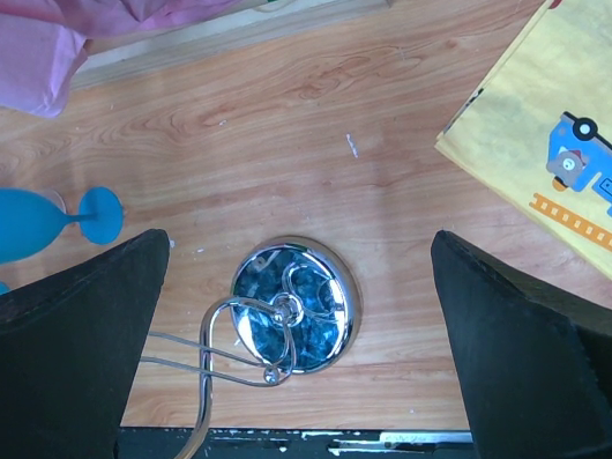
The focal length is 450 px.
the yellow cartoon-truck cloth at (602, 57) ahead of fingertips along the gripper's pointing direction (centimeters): 24
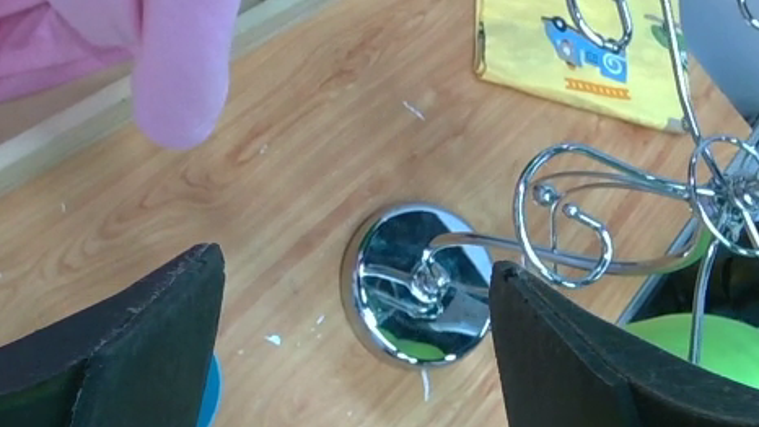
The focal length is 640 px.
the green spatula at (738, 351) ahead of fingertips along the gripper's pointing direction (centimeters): 7
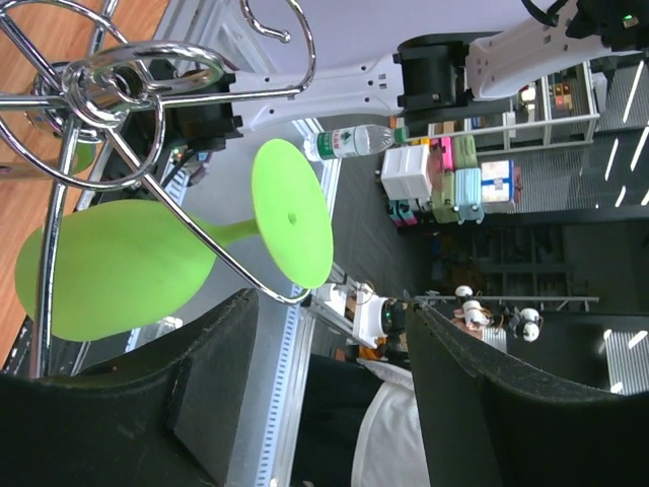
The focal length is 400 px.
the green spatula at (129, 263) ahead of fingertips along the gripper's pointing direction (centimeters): 4
